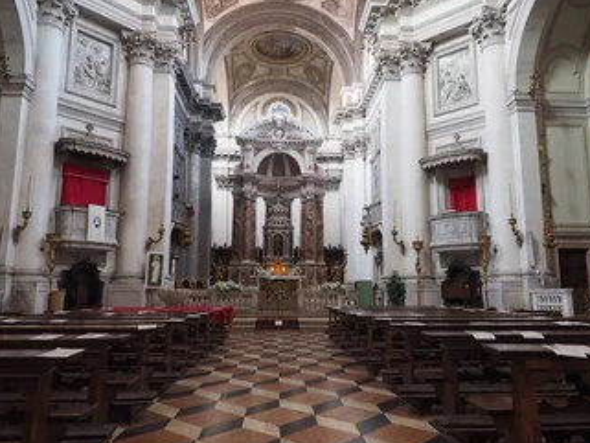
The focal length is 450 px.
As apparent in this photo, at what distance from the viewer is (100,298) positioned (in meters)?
10.4

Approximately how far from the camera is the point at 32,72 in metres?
9.66

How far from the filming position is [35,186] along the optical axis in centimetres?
937

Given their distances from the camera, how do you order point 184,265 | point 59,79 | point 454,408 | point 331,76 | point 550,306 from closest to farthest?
point 454,408 < point 550,306 < point 59,79 < point 184,265 < point 331,76

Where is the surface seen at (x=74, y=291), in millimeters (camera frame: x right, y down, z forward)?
(-4880, 1565, 10092)

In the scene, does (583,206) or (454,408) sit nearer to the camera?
(454,408)

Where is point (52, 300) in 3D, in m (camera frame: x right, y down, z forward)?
(-4.63, 1.53, 8.71)

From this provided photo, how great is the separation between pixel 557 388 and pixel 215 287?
34.6 ft

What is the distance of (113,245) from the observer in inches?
414

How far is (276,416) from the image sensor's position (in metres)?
3.24

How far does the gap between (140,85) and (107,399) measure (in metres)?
10.2

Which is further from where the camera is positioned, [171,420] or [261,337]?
[261,337]

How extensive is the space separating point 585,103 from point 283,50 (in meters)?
17.6

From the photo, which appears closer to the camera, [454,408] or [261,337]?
[454,408]

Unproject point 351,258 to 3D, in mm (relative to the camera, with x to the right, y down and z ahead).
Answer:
(2593, 1659, 19782)

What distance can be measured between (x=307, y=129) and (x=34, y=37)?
17909 mm

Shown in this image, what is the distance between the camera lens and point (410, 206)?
1157 centimetres

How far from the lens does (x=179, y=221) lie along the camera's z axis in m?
15.3

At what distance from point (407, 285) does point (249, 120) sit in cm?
1872

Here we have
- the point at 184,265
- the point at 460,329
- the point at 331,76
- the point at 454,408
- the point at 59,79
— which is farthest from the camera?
the point at 331,76

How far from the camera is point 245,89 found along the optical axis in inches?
1042

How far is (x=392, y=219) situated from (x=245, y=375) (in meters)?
8.10

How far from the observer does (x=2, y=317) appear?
490cm
